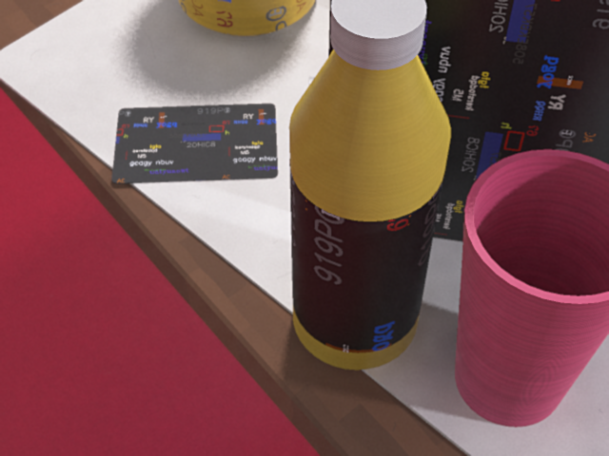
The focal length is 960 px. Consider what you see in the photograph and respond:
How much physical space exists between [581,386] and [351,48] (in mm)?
206

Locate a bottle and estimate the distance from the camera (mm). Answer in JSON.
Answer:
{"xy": [365, 186], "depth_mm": 328}

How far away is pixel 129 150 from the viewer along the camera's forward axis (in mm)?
507

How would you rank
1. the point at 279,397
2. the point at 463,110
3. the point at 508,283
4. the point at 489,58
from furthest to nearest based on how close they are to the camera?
the point at 279,397
the point at 463,110
the point at 489,58
the point at 508,283

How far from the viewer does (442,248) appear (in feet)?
1.538

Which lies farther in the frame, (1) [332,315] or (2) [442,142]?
(1) [332,315]

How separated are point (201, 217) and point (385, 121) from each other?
7.27 inches

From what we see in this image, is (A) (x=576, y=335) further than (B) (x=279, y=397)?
No

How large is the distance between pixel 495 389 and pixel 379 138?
0.415 feet

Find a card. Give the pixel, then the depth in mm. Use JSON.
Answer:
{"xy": [195, 143], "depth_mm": 510}

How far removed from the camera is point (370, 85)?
31.0 centimetres

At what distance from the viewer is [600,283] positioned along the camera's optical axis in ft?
1.236

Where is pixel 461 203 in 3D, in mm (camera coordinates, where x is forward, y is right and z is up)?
(448, 73, 11)

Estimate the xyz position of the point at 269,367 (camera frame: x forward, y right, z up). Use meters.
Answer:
(0.431, -0.016, -0.063)

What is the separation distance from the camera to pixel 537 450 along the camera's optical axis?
15.91 inches

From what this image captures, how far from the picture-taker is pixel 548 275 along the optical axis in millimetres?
401

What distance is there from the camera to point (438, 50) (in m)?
0.378

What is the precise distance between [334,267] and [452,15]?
0.106 metres

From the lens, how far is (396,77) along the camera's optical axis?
0.310 m
